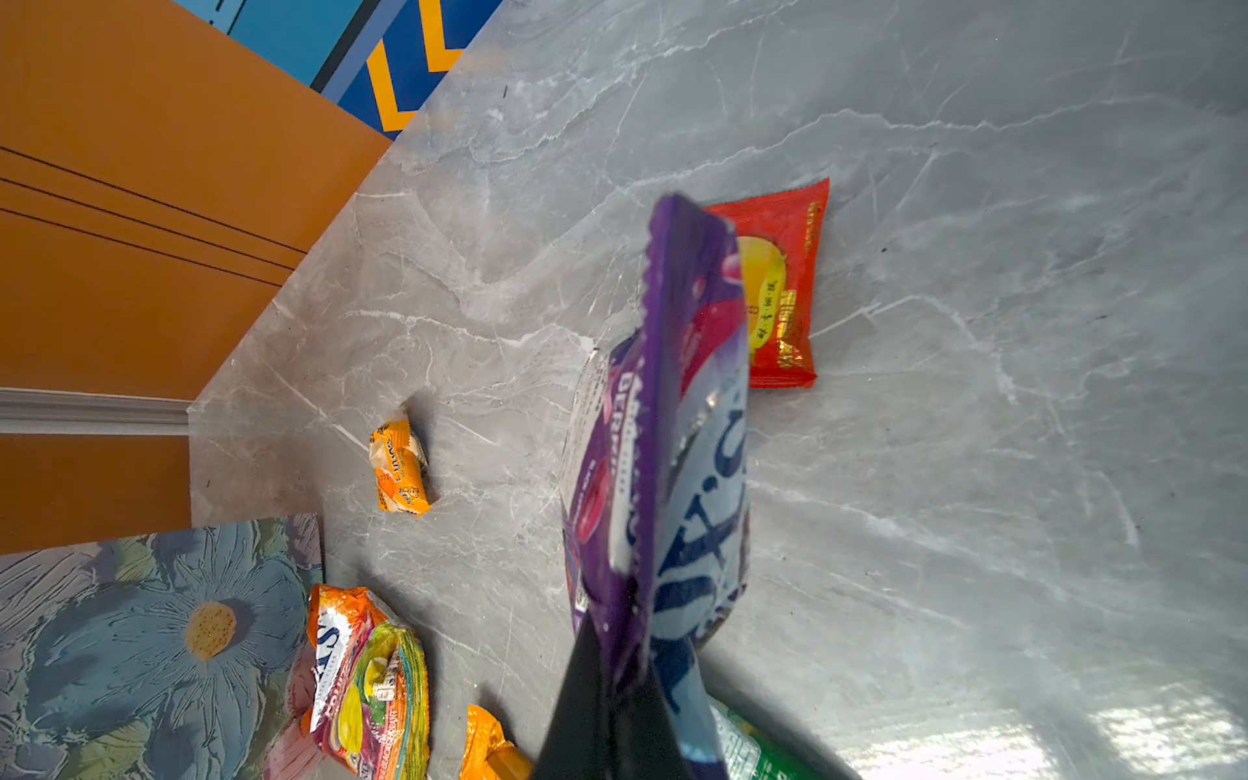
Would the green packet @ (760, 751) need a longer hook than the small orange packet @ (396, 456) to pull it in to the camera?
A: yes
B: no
B
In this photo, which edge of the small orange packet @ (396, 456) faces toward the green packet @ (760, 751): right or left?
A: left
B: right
B
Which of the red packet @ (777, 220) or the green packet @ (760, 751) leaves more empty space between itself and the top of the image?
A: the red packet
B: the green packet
B
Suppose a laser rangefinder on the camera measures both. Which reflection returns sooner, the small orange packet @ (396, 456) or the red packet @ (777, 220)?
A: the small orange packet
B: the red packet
B
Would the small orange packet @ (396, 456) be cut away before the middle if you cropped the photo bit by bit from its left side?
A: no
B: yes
B
